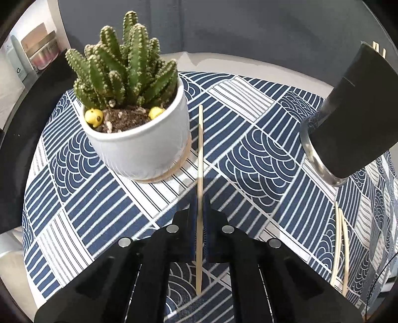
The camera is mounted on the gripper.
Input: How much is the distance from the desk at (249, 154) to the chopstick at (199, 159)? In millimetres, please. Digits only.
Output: 51
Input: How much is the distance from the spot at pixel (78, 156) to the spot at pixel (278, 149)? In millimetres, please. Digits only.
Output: 231
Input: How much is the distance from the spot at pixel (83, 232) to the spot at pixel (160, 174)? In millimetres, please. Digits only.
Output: 99
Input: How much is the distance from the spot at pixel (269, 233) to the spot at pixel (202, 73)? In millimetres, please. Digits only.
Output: 223
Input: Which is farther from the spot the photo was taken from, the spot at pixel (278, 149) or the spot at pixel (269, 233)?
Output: spot at pixel (278, 149)
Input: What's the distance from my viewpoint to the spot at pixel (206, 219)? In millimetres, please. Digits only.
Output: 92
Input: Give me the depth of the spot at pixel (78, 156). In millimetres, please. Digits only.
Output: 136
